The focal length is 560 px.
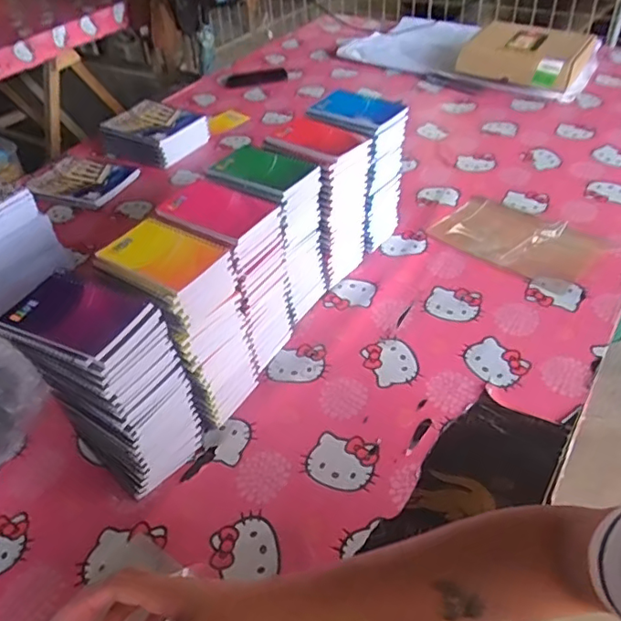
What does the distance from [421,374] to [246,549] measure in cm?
32.2

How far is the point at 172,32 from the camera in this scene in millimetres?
2522

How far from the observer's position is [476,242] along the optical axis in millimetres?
977

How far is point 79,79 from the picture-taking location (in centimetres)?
256.8

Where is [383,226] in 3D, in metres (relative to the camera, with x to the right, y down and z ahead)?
(0.126, -0.145, 0.968)

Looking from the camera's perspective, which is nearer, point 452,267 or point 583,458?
point 452,267

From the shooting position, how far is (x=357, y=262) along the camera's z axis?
933 mm

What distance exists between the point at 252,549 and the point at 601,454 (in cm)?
145.7

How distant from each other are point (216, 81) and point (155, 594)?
1.53 metres

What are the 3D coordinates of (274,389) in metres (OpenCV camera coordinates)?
(-0.049, 0.107, 0.757)

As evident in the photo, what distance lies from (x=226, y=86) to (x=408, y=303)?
108.4 centimetres

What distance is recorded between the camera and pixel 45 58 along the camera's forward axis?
2.31m

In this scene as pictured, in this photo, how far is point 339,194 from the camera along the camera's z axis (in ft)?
2.59

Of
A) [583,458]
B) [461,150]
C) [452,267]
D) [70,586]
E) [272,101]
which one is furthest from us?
[583,458]

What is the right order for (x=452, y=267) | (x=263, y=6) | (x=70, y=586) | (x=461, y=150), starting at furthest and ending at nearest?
(x=263, y=6), (x=461, y=150), (x=452, y=267), (x=70, y=586)

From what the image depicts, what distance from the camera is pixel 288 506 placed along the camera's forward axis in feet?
2.07

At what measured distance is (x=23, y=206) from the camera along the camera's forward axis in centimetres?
89.1

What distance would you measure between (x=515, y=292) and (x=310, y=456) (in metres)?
0.43

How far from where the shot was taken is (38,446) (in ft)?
2.36

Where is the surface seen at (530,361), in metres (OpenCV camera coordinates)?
(0.302, 0.070, 0.766)

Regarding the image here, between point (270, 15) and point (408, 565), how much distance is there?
7.994ft

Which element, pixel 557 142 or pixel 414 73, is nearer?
pixel 557 142

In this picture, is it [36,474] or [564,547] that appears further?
[36,474]
